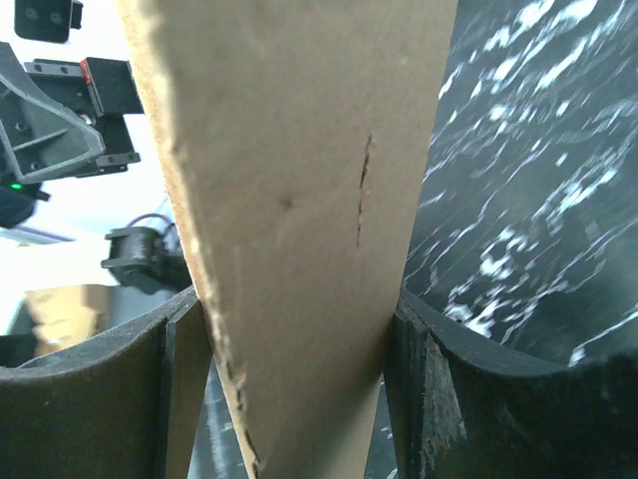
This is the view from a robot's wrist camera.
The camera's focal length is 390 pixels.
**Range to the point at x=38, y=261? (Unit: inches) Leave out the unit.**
21

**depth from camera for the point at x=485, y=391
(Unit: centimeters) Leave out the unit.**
6

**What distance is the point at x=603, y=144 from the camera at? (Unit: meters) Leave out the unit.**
0.30

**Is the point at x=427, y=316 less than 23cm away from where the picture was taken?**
yes

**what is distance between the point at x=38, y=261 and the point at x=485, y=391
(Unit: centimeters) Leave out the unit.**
63

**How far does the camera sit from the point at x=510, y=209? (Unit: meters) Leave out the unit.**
0.33

